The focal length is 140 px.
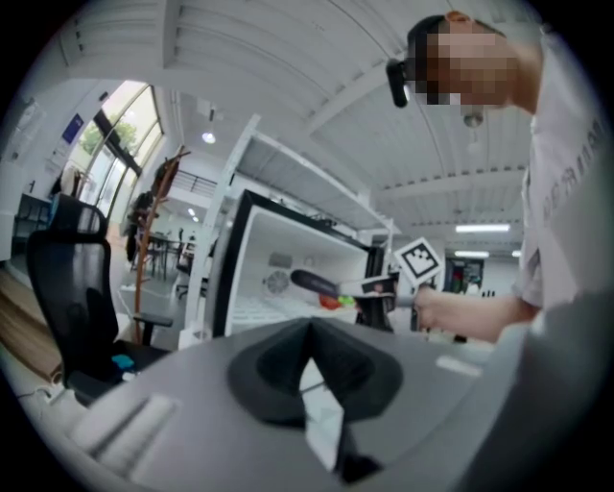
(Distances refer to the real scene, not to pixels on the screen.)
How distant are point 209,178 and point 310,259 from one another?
578.1 cm

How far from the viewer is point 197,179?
167.78 inches

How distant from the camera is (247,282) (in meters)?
0.411

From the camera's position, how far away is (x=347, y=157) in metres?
1.993

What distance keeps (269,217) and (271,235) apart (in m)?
0.135

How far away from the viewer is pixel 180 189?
398.6 centimetres

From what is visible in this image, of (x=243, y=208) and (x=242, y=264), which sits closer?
(x=243, y=208)

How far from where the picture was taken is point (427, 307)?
0.186 metres

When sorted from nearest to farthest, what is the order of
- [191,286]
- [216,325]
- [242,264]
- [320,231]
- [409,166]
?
[216,325] → [320,231] → [242,264] → [191,286] → [409,166]

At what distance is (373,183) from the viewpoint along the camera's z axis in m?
2.432

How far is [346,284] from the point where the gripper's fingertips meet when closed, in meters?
0.166

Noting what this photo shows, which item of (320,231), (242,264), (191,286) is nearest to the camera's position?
(320,231)

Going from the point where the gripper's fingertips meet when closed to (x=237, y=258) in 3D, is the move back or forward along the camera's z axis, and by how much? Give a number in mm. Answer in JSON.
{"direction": "forward", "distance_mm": 100}

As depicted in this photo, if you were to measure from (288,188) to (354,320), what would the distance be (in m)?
1.304

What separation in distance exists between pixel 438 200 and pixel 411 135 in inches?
68.06

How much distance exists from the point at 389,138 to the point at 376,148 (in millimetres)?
239

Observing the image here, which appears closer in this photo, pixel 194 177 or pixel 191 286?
pixel 191 286

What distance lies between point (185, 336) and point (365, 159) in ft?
8.808

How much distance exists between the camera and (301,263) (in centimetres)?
53.8

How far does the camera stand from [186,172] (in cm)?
382.4

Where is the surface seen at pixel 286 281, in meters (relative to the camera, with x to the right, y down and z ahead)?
(-0.077, 0.122, 0.490)

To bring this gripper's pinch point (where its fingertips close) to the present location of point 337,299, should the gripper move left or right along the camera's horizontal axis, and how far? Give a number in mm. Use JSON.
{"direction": "right", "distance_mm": 49}

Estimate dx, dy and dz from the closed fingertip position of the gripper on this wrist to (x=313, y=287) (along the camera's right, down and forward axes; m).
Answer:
(0.003, 0.039, 0.202)

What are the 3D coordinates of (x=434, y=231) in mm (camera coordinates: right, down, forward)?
(3695, -436, 3464)

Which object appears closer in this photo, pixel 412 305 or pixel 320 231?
pixel 412 305

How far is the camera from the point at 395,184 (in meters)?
2.334

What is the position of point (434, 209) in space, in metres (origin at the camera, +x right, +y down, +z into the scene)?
(2.810, -0.827, 2.589)
